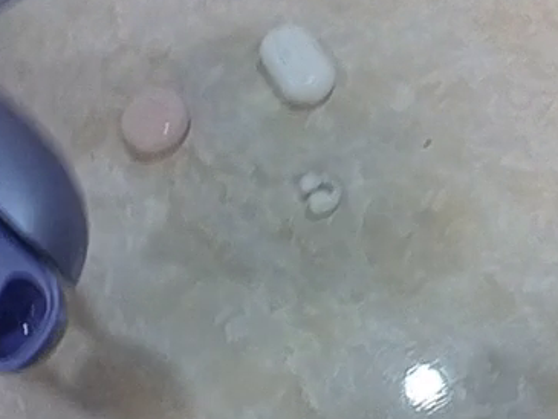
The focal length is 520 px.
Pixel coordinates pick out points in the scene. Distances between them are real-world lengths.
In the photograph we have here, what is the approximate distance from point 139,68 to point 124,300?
0.589 feet

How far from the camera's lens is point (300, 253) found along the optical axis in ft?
1.000

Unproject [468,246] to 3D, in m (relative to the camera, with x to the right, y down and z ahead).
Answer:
(0.111, 0.022, 0.292)

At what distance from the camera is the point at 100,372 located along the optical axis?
291mm

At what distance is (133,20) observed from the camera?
40.9 cm

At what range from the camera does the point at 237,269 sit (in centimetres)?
30.6

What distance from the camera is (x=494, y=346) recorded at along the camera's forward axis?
10.46 inches

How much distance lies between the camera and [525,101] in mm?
329

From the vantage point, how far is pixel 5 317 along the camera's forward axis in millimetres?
99

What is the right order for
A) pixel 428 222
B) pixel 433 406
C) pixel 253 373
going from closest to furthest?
pixel 433 406 → pixel 253 373 → pixel 428 222

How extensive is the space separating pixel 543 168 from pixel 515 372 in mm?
134

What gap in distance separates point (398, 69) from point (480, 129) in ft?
0.239

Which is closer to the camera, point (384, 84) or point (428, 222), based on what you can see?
point (428, 222)

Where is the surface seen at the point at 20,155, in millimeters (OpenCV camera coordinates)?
(-49, -10, 90)

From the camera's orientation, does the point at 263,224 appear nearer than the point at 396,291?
No

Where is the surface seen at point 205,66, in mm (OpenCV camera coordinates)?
(-56, -105, 375)

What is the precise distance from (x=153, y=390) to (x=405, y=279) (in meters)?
0.159

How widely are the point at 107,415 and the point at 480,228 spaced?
0.248 metres

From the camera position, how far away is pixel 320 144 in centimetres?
33.4

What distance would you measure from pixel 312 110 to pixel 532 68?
166mm

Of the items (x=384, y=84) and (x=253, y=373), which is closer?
(x=253, y=373)

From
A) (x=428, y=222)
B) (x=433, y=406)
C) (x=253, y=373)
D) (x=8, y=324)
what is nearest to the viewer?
(x=8, y=324)

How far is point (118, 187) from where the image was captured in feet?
1.121
